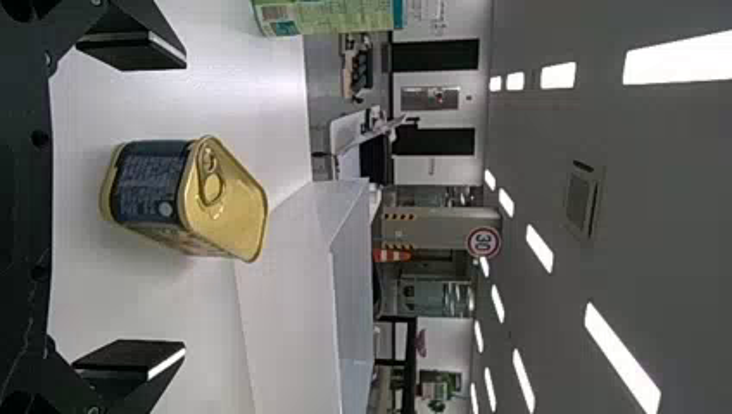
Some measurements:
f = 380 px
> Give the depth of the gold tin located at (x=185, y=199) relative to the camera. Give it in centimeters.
The gold tin located at (x=185, y=199) is at a depth of 18.5 centimeters.
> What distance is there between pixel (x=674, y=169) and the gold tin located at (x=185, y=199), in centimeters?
A string stretched from pixel (x=674, y=169) to the gold tin located at (x=185, y=199) would measure 340.4 centimeters.
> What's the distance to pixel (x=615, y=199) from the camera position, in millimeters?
Seen from the camera, pixel (x=615, y=199) lies at a depth of 3400 millimeters.
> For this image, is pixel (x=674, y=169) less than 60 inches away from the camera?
no
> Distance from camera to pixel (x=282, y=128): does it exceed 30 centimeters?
yes
